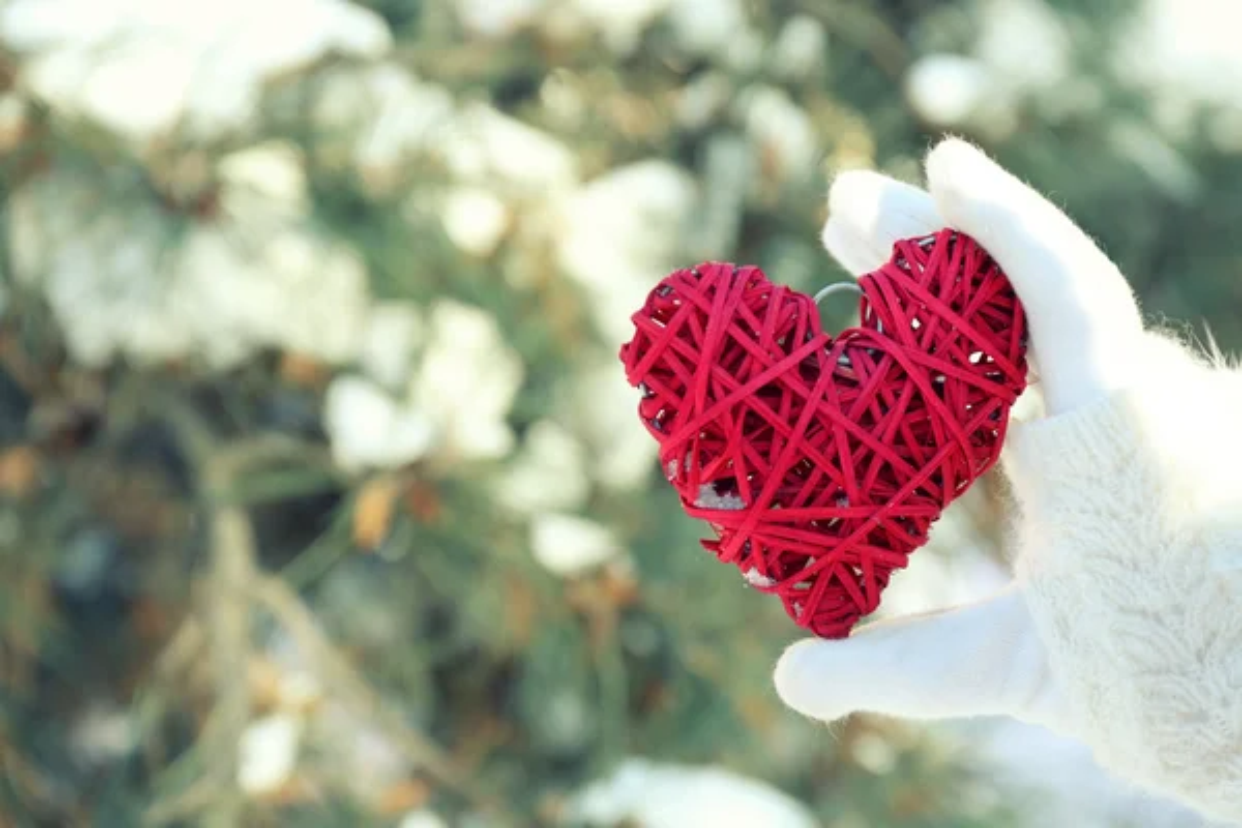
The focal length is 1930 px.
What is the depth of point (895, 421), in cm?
48.6
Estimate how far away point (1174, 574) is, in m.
0.472
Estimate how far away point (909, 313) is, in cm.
49.4
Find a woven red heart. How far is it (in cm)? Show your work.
Pixel: (829, 417)
Edges: (675, 487), (1023, 321)
Size in pixels = √((1023 - 675)² + (487 - 321)²) = 386 px
Actual size ≈ 9.8 cm
Depth = focal length · actual size / size in pixels = 1930 · 9.8 / 386 = 49.0 cm
